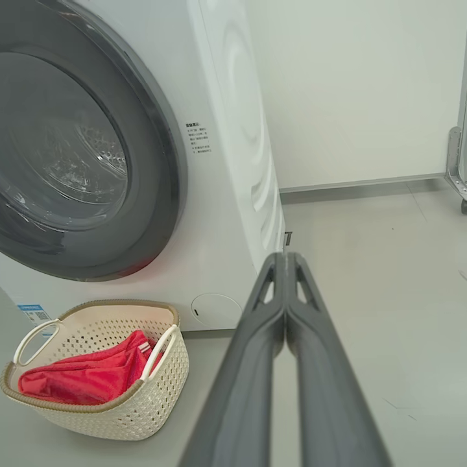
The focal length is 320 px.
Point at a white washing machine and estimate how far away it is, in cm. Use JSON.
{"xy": [72, 109], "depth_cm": 49.7}
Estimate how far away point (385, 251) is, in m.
0.914
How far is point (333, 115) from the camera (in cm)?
101.6
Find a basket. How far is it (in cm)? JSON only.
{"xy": [95, 326], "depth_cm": 71.2}
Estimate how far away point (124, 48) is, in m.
0.412
